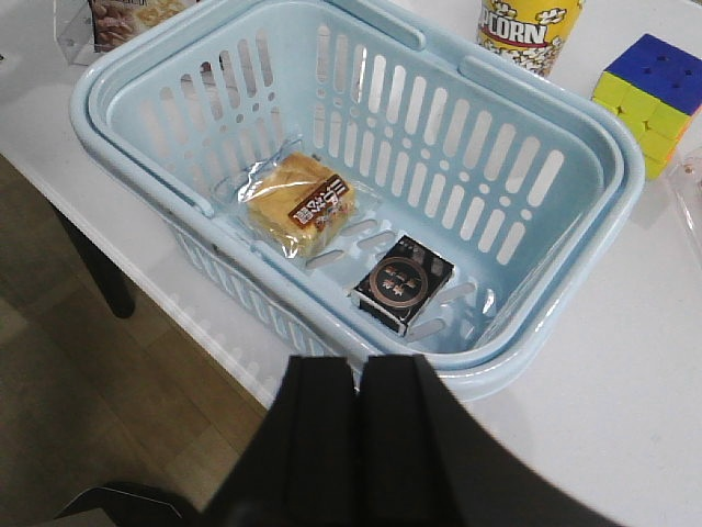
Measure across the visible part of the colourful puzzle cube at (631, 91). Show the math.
Actual size ≈ 9.0 cm
Opposite edges: (602, 73), (687, 126)
Size in the image = √((687 - 602)² + (126 - 73)²) = 100 px
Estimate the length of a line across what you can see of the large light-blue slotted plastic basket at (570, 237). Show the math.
Actual size ≈ 31.7 cm
Opposite edges: (103, 55), (572, 290)
Size in the image = √((572 - 103)² + (290 - 55)²) = 525 px
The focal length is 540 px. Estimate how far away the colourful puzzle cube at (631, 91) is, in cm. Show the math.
Distance from the camera = focal length · actual size / size in the image = 540 · 9.0 / 100 = 48.6 cm
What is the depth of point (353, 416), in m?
0.095
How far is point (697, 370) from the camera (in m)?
0.448
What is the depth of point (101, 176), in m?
0.541
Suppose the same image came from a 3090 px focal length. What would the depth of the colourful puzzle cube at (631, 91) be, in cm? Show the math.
Distance from the camera = focal length · actual size / size in the image = 3090 · 9.0 / 100 = 278.1 cm
